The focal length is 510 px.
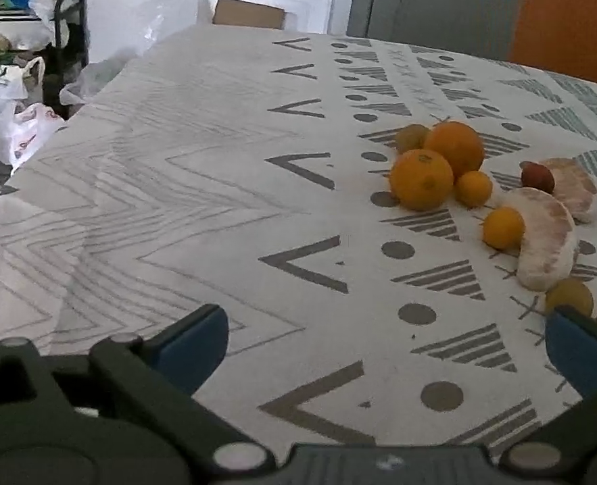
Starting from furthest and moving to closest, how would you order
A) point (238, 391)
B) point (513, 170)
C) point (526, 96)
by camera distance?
point (526, 96) > point (513, 170) > point (238, 391)

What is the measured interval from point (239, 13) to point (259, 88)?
137.1 cm

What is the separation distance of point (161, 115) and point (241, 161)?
88 mm

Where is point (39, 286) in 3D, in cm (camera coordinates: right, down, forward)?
(-12.6, 2.3, 22.1)

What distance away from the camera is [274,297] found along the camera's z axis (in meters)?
0.233

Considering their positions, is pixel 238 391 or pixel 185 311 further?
pixel 185 311

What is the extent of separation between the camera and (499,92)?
1.518 ft

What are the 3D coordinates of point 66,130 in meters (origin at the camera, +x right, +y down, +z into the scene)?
(-0.171, -0.075, 0.333)

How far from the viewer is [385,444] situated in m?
0.178

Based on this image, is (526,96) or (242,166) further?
(526,96)

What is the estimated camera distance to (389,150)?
0.348 meters

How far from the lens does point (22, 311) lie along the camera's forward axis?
8.16 inches

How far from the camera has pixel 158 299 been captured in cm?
22.5

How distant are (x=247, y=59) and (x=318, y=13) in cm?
130.5

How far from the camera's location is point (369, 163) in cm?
33.3

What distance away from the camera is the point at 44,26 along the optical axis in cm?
145.7

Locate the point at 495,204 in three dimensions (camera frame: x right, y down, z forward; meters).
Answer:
(0.128, -0.024, 0.311)

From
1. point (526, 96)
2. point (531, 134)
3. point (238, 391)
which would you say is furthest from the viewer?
point (526, 96)

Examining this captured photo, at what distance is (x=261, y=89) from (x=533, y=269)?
26.7cm

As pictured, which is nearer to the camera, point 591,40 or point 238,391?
point 238,391

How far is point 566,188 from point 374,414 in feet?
0.741

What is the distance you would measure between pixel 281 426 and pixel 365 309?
75mm

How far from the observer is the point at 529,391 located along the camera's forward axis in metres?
0.199
